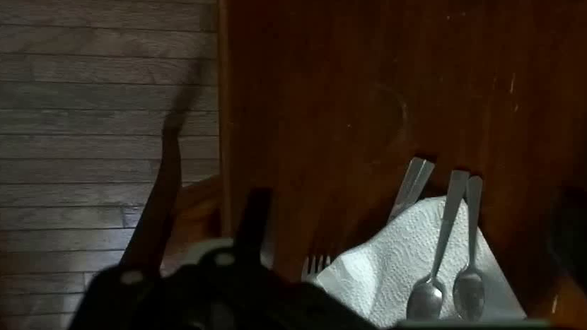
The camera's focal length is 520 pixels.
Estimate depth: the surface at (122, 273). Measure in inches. 4.3 in
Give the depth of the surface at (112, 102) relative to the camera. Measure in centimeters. 118.9 cm
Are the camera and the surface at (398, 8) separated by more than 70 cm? Nope
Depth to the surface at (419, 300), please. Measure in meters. 0.460 m
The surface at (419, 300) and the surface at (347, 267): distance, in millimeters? 80 mm
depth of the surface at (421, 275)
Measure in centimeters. 45.4 cm
